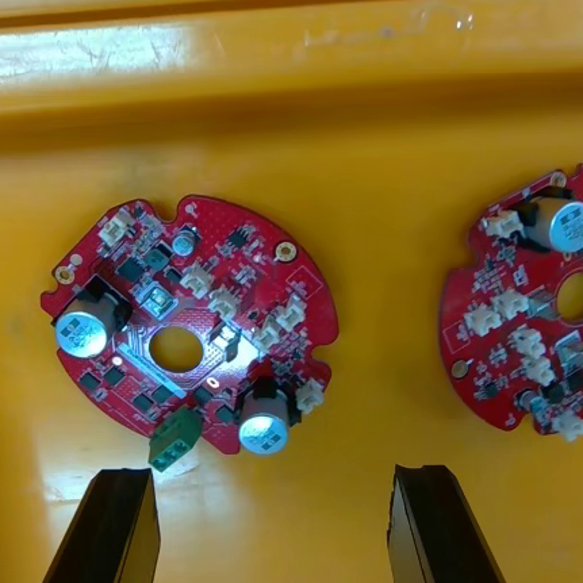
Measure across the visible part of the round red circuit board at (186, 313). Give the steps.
Physical size ≈ 7.2 cm
Edge pixels: (96, 223), (253, 380)
Size in pixels = √((253 − 96)² + (380 − 223)²) = 222 px
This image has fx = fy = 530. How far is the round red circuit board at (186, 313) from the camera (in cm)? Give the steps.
Depth = focal length × physical size / size in pixels = 530 × 7.2 / 222 = 17.2 cm
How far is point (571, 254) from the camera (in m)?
0.178
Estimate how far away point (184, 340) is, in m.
0.178
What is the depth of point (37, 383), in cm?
18.0
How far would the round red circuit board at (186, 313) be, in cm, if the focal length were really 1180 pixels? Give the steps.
Depth = focal length × physical size / size in pixels = 1180 × 7.2 / 222 = 38.3 cm
